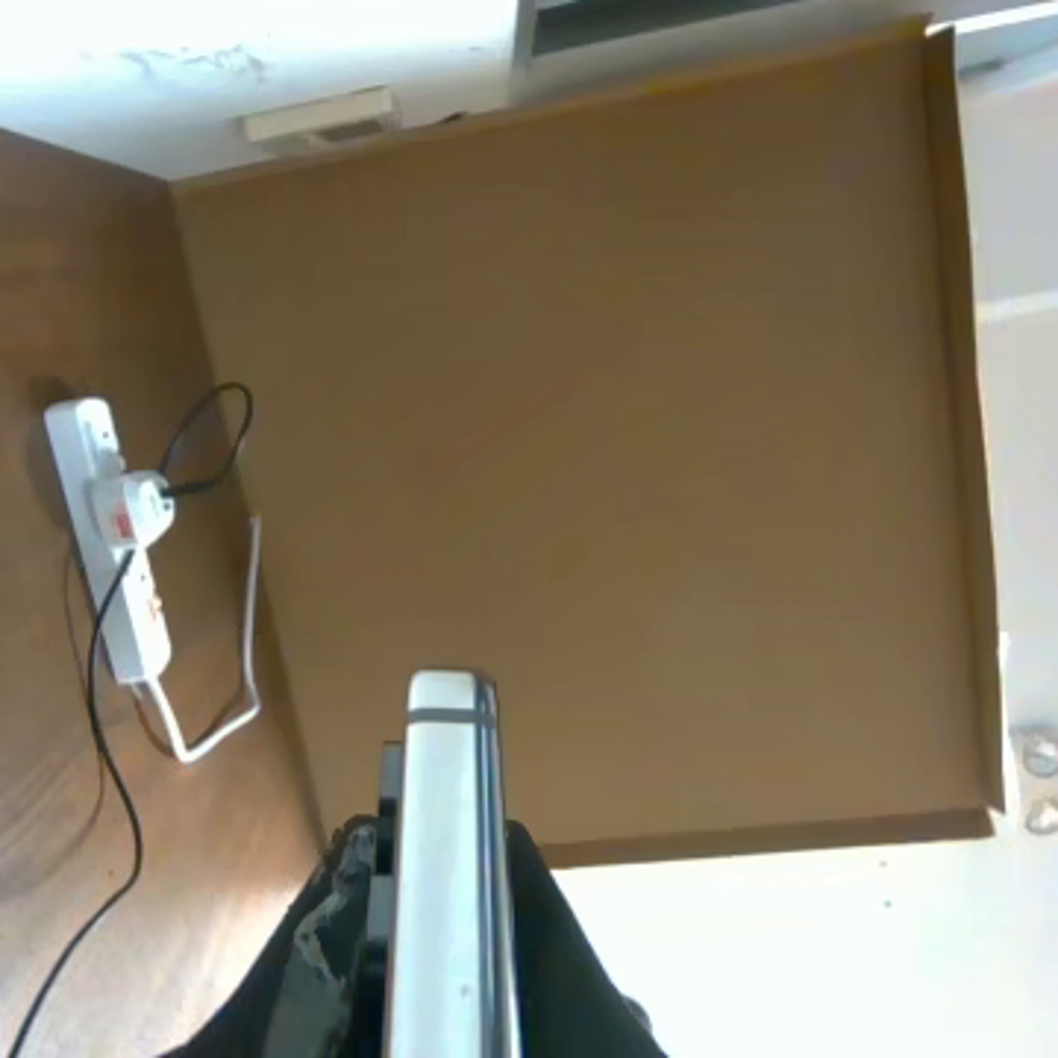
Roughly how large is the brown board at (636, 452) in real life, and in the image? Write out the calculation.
Physical size ≈ 82.9 cm
Edge pixels: (560, 106), (724, 849)
Size in pixels = √((724 − 560)² + (849 − 106)²) = 761 px
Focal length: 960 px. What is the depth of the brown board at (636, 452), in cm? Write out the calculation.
Depth = focal length × physical size / size in pixels = 960 × 82.9 / 761 = 104.6 cm
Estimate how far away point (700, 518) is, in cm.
101.8
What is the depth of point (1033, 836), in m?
2.846
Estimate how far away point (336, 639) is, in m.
1.097
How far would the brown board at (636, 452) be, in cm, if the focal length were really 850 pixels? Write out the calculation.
Depth = focal length × physical size / size in pixels = 850 × 82.9 / 761 = 92.6 cm
